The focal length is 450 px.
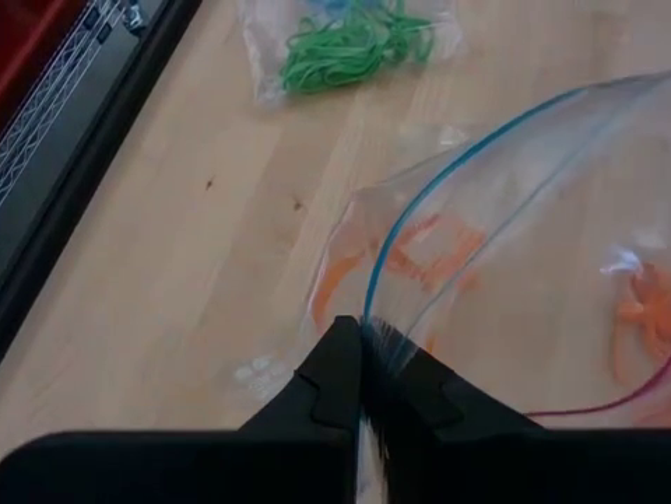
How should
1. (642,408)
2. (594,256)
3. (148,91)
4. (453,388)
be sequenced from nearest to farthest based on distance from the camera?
(453,388) < (642,408) < (594,256) < (148,91)

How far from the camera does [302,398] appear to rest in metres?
0.066

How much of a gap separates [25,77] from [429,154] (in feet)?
3.458

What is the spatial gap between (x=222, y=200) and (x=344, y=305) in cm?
12.0

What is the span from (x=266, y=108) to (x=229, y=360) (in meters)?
0.194

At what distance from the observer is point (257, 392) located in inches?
10.97

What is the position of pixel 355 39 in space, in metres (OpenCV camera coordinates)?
(0.015, -0.162, 0.346)

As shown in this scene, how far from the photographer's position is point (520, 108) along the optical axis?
0.324 metres

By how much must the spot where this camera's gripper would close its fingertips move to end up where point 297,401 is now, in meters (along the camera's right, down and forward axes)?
(-0.013, 0.001, -0.045)

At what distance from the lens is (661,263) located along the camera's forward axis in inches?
10.79

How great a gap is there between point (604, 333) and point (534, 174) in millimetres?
110

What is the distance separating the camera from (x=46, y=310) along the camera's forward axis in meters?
0.317

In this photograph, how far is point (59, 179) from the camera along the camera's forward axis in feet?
1.090

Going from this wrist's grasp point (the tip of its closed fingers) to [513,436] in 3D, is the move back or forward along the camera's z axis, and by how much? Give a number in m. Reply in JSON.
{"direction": "back", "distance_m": 0.069}

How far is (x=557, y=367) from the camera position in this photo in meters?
0.262

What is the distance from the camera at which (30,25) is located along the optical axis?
98.2 centimetres

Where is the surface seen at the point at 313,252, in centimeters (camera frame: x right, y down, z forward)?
(-1.5, 0.1, 30.6)

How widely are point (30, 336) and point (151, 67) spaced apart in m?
0.231

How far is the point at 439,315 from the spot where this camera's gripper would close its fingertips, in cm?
18.2

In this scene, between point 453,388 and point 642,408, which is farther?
point 642,408

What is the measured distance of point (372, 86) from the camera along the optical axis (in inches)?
13.70

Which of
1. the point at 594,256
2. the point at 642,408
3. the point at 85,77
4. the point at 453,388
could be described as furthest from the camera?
the point at 85,77

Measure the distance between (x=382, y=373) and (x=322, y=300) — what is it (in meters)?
0.214

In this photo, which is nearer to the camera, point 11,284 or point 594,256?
point 594,256

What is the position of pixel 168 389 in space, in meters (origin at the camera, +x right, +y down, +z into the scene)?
(-0.107, 0.089, 0.286)

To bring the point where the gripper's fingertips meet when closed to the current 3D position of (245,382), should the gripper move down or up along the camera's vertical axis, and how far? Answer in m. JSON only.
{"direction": "down", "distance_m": 0.062}

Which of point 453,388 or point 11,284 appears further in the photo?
point 11,284
